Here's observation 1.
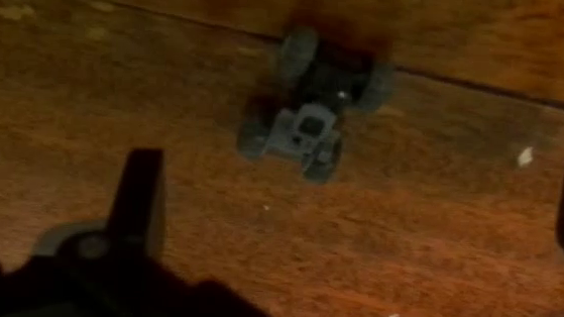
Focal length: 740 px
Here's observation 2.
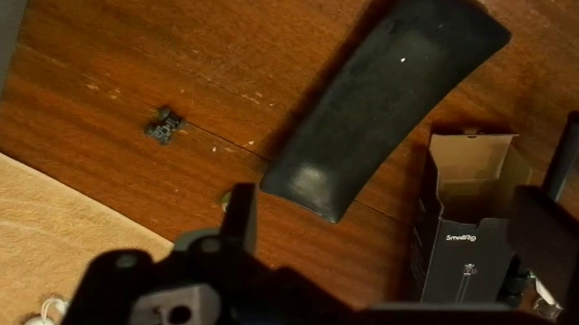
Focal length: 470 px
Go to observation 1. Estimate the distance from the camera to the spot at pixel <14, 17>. Roughly 177 millimetres.
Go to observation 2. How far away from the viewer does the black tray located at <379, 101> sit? Roughly 452 millimetres.
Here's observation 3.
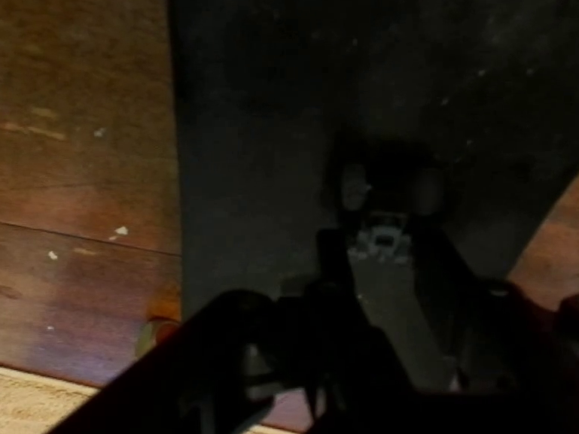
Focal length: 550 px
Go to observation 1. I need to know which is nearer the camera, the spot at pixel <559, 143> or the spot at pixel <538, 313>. The spot at pixel <559, 143>.
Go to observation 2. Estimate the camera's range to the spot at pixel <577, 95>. Roughly 467 millimetres.
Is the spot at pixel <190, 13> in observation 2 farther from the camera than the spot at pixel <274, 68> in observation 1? Yes.
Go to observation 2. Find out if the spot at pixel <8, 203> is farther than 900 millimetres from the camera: No.
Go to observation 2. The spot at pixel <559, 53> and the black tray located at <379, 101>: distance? Roughly 173 millimetres.
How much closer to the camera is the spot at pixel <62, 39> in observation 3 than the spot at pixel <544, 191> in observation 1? 58 millimetres.
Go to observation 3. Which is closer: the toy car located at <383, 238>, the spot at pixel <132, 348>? The toy car located at <383, 238>.
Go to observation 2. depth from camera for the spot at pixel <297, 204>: Roughly 500 millimetres.
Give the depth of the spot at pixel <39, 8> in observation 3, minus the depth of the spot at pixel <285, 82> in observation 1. -49 millimetres.
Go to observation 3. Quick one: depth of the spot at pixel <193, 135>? Roughly 161 millimetres.
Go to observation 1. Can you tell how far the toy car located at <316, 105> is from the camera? Roughly 167 millimetres.
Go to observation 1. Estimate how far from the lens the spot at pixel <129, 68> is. Roughly 184 millimetres.
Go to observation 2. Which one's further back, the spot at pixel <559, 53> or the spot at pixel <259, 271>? The spot at pixel <559, 53>.
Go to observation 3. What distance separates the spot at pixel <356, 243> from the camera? Roughly 162 millimetres.
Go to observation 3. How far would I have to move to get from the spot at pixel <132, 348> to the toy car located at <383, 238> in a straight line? Roughly 180 millimetres.
